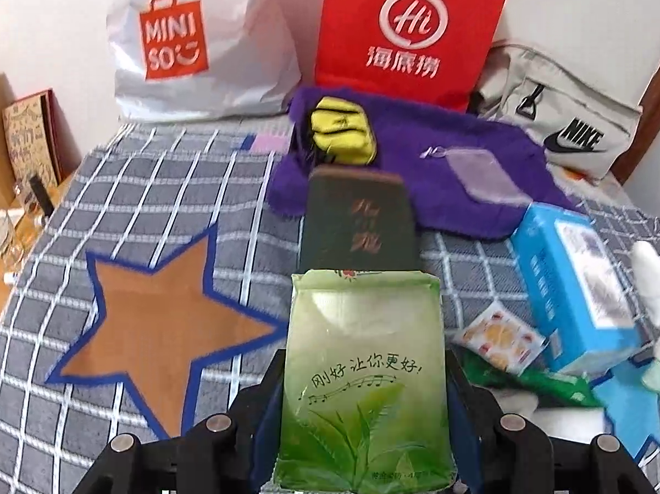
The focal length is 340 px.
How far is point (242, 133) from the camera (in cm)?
36.1
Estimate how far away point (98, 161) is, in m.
0.287
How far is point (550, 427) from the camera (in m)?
0.187
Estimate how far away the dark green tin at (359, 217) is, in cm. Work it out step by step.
Physical size ≈ 7.8 cm
Edge pixels: (304, 219), (415, 217)
Size in pixels = √((415 - 304)² + (219 - 217)²) = 111 px
Distance = focal length · physical size / size in pixels = 340 · 7.8 / 111 = 23.9 cm
